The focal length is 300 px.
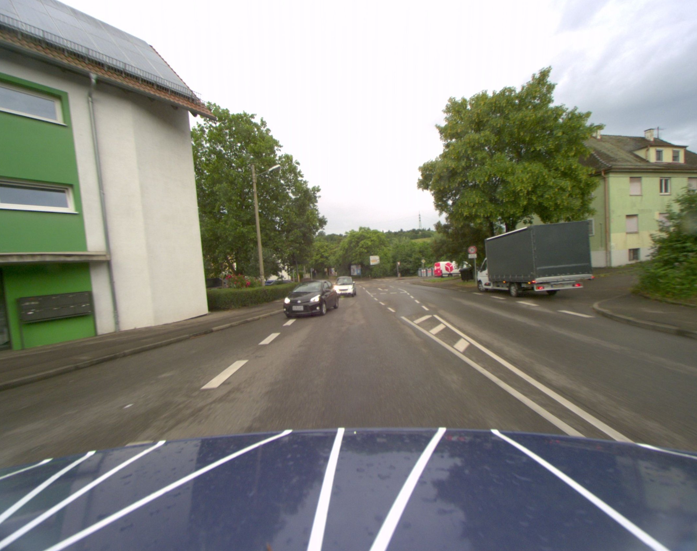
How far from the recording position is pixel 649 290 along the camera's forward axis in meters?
11.4

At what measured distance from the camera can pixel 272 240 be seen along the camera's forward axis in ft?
87.5

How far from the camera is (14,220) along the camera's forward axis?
826cm

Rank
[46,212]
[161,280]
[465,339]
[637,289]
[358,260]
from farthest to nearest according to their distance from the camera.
[358,260], [637,289], [161,280], [46,212], [465,339]

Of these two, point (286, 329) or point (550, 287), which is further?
point (550, 287)

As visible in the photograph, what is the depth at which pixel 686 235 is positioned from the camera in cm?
1039

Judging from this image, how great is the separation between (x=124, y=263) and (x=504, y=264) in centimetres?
1680

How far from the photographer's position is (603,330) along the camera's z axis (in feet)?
25.2

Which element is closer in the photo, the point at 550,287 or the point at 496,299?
the point at 550,287

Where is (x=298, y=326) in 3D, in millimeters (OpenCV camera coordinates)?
(-1817, 1839, 10768)

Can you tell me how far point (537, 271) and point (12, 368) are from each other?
55.2 feet

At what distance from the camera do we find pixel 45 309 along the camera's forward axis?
8530 millimetres

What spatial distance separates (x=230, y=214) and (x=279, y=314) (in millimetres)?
16041

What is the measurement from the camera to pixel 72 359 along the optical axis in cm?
700

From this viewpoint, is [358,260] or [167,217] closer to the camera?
[167,217]

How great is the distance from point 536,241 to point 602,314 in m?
4.45

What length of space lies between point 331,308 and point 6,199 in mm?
12107

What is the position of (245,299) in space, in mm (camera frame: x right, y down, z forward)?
(-5840, 1357, 16711)

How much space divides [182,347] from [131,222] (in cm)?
533

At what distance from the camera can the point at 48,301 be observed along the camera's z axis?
8581 millimetres

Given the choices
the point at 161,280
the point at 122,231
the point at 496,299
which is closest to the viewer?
the point at 122,231

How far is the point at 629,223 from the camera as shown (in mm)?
23408

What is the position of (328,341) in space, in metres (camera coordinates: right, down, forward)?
(-0.53, 1.74, 7.82)
